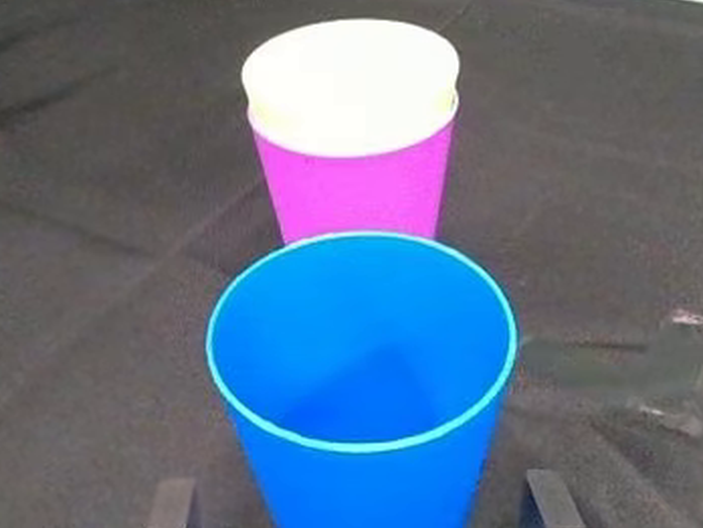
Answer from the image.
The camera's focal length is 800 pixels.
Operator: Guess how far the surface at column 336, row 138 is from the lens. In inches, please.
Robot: 8.3 in
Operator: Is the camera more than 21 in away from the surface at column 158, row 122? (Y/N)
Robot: N
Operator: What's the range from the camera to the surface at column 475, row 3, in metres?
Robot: 0.495 m
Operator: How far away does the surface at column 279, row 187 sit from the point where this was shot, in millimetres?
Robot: 235 mm
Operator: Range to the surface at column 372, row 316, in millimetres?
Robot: 202 mm
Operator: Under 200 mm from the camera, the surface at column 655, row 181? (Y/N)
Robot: N
